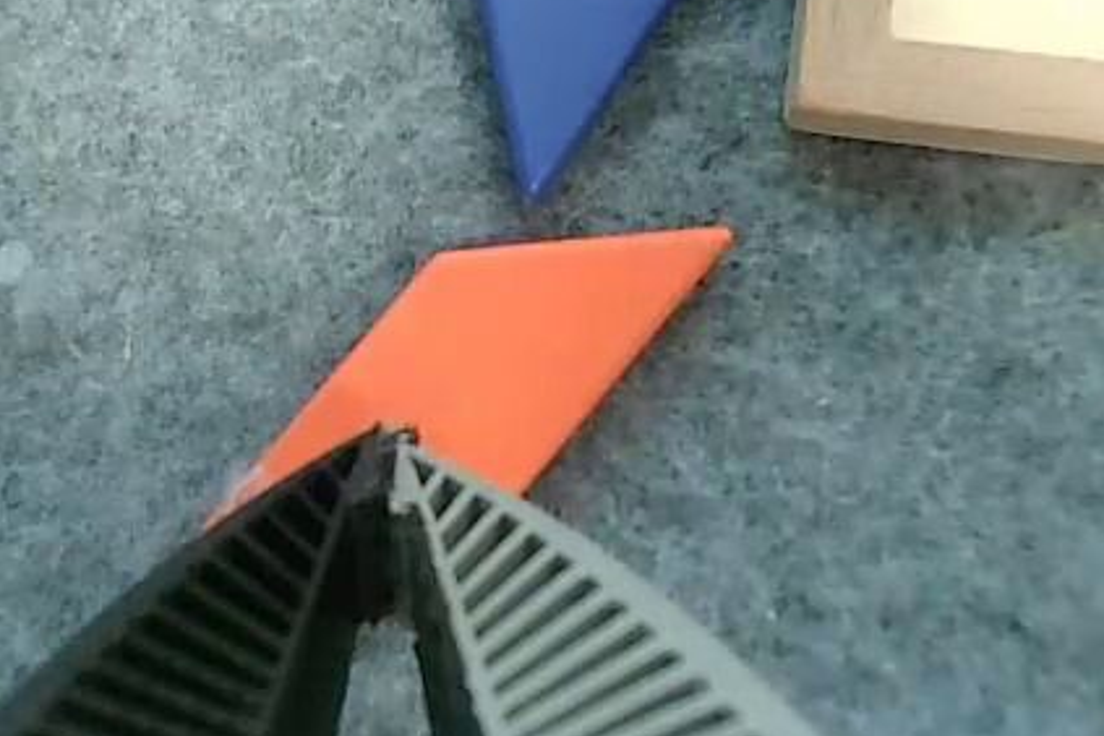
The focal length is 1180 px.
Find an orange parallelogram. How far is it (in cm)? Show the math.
Location: (499, 345)
Opposite edges: (400, 293), (569, 436)
Size in the image = √((569 - 400)² + (436 - 293)²) = 221 px
Actual size ≈ 2.5 cm
Distance from the camera = focal length · actual size / size in the image = 1180 · 2.5 / 221 = 13.3 cm
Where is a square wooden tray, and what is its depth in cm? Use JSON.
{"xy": [982, 11], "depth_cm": 13.9}
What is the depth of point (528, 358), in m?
0.13
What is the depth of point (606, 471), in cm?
13.7
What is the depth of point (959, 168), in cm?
13.9
